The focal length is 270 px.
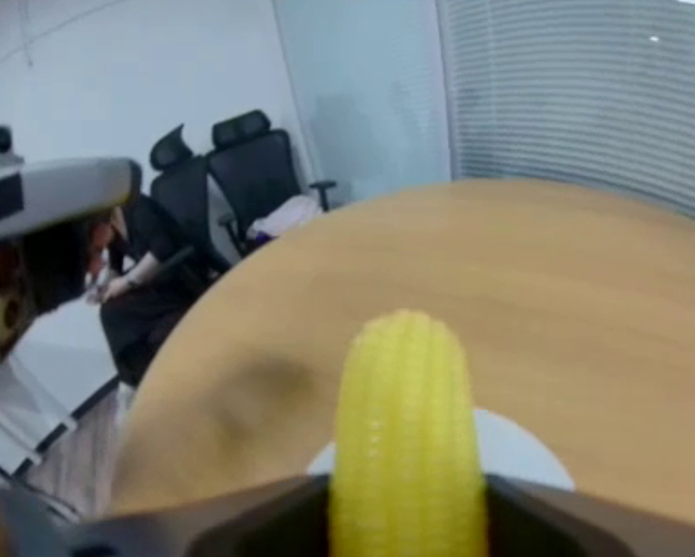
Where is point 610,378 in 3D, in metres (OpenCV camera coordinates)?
(0.185, 0.062, 0.129)

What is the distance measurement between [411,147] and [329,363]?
105.8 centimetres

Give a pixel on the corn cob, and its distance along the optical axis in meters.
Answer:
(405, 487), 0.059 meters

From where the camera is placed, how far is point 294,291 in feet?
1.146

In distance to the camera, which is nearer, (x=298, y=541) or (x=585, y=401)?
(x=298, y=541)

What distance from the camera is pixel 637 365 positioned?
12.7 cm

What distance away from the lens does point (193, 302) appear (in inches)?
46.80

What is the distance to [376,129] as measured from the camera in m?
1.183

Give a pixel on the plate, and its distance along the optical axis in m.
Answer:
(532, 454), 0.099 m

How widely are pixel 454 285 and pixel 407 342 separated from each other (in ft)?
0.674

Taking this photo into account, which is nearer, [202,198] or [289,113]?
[202,198]

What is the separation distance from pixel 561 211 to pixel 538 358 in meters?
0.382

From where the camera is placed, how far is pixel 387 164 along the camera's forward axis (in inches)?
48.36

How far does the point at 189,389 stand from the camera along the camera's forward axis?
0.244 meters

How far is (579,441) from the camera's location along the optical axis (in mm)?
103

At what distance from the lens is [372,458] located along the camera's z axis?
0.219ft

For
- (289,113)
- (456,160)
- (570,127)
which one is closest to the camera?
(570,127)

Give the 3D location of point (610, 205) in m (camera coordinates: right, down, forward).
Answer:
(0.509, -0.181, 0.403)

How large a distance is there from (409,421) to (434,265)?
10.62 inches
